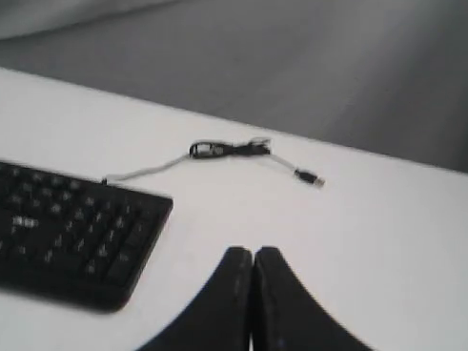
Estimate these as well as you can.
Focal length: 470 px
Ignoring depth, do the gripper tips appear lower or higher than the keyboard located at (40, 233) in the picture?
lower
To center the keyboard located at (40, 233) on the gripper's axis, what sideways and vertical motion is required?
left by 176 mm / down by 116 mm
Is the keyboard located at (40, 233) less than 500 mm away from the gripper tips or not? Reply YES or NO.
YES
